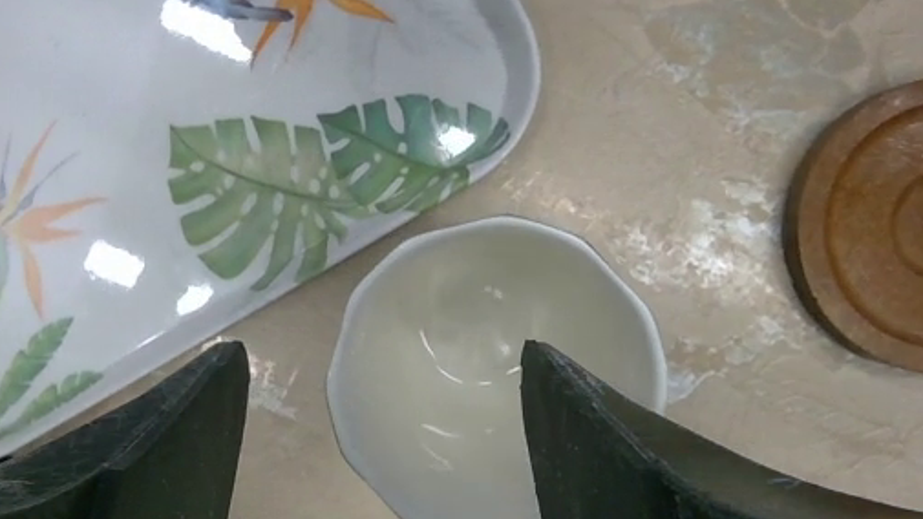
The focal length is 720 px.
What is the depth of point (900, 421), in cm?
27.6
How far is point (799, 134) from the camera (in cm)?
27.3
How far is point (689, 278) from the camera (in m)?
0.280
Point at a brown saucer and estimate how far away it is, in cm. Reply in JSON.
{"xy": [872, 209], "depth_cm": 26.3}
